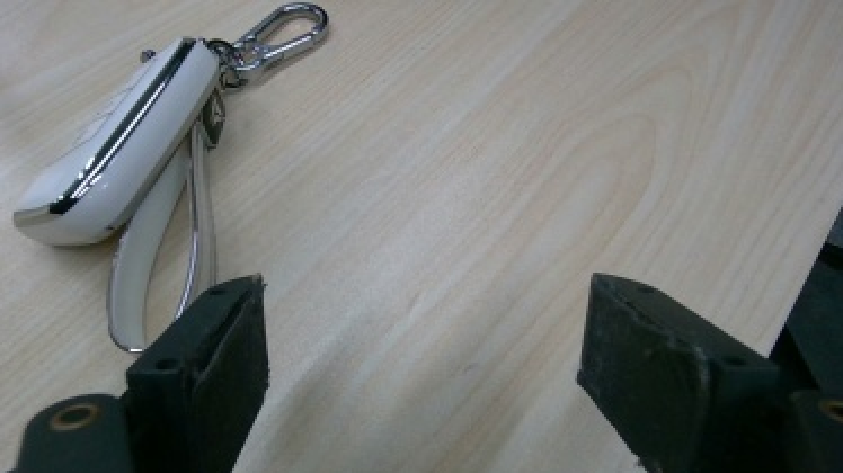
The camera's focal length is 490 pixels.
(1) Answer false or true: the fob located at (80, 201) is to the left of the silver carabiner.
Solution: true
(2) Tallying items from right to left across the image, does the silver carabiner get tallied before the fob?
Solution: yes
